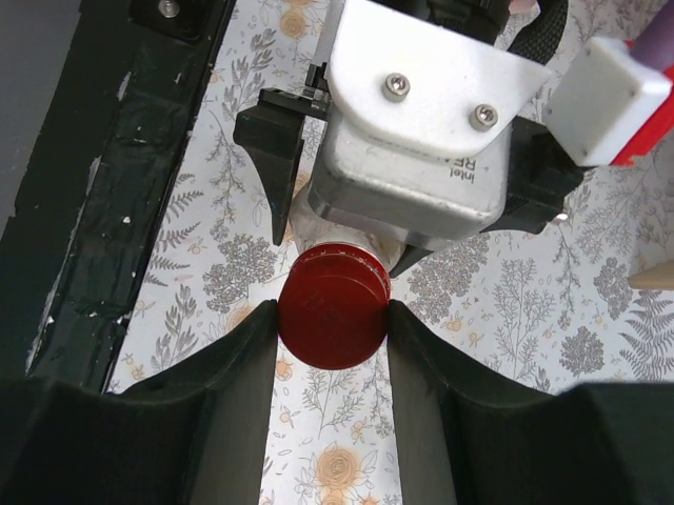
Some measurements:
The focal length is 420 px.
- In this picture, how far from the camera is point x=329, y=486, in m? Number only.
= 0.418
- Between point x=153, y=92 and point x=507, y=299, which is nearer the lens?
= point x=153, y=92
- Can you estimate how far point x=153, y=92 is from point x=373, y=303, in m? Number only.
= 0.372
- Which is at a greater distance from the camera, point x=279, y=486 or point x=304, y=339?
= point x=279, y=486
